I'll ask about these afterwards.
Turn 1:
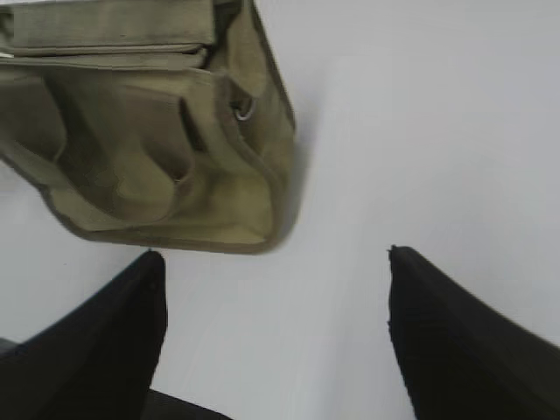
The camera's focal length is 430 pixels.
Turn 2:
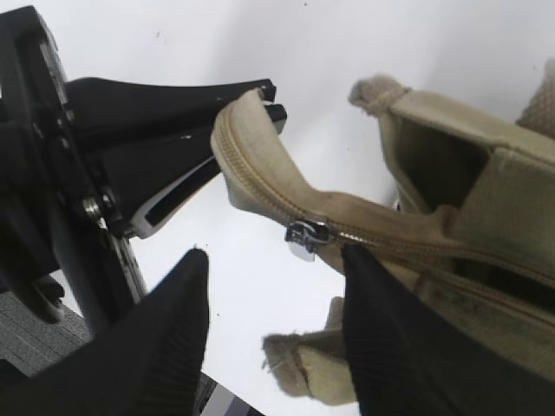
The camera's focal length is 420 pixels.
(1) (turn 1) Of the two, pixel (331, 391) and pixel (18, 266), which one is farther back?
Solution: pixel (18, 266)
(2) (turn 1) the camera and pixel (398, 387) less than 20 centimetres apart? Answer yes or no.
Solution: no
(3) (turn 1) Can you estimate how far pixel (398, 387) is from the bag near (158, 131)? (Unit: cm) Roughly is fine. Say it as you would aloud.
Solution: twenty-seven centimetres
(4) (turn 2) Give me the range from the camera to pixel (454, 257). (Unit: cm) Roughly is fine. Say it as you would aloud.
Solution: eleven centimetres
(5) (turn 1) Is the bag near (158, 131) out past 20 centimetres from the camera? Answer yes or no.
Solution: yes
